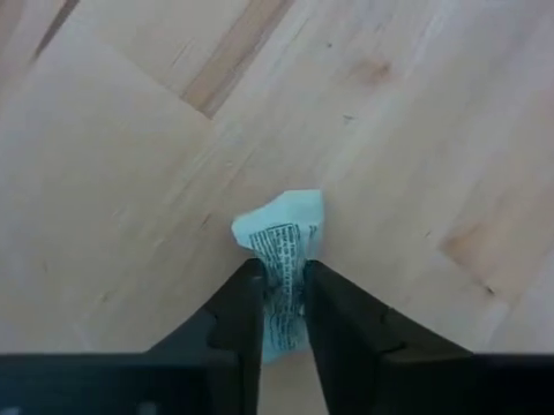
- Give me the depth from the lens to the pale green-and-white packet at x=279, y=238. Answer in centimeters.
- 10.7 centimeters
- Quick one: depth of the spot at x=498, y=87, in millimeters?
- 136 millimeters
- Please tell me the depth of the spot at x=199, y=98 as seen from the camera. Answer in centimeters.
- 10.2 centimeters
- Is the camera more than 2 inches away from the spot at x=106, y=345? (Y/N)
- Y
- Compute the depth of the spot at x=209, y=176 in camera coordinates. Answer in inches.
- 4.1 inches
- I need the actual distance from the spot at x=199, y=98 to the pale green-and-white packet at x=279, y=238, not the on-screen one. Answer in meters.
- 0.045 meters
